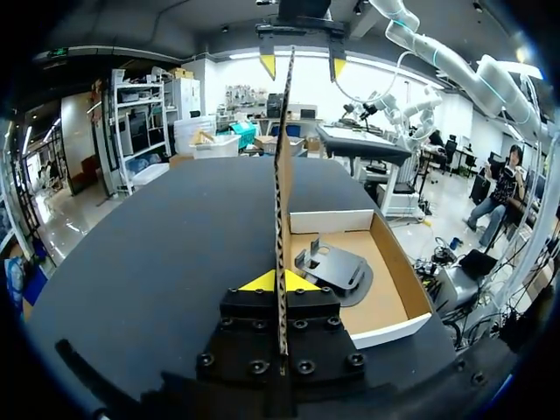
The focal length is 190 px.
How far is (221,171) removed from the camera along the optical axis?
0.558m

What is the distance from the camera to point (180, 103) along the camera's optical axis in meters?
3.057

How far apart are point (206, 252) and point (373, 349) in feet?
0.809

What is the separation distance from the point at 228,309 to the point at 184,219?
0.301m

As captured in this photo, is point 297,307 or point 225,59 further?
point 225,59

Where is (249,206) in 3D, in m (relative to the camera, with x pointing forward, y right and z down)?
(0.369, -0.064, 0.001)

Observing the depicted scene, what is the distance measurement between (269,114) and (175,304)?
4615 mm

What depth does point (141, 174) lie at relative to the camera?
154.9 centimetres

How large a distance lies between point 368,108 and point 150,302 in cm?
156.6

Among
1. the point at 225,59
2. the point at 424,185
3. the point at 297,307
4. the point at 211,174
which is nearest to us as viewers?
the point at 297,307

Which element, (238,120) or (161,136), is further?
(238,120)

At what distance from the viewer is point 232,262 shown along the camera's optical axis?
23.4cm

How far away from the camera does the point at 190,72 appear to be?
3.254 meters

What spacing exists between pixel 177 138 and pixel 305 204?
188.4 centimetres

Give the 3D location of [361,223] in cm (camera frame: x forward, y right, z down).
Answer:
(27.9, 13.0, 2.9)

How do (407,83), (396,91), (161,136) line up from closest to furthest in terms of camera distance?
1. (407,83)
2. (161,136)
3. (396,91)

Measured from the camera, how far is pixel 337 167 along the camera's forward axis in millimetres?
609

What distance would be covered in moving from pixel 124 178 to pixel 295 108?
158.32 inches

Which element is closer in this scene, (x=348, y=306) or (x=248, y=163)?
(x=348, y=306)

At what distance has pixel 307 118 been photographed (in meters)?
4.139

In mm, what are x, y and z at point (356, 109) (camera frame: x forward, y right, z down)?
(1772, 850, -1087)

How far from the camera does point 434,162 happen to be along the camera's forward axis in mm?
2898

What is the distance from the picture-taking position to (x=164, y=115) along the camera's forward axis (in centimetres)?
272.6
